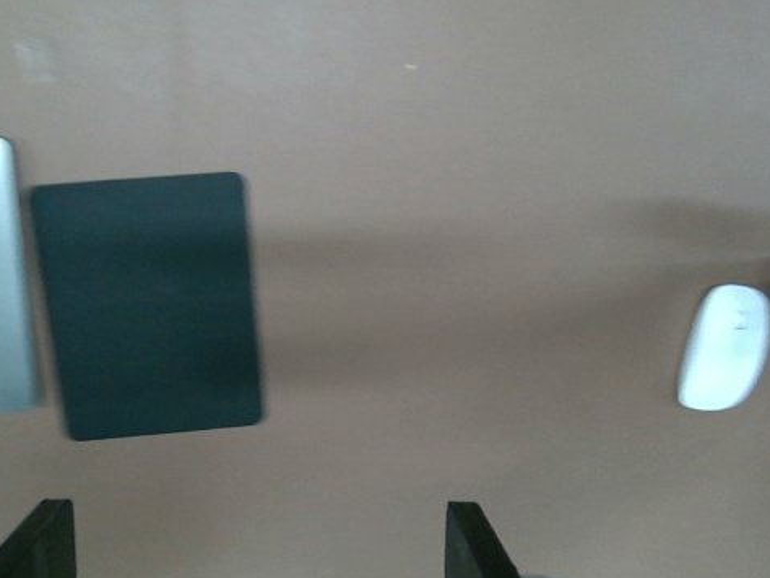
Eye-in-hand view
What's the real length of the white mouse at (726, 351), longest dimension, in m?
0.116 m
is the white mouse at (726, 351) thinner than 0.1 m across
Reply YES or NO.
YES
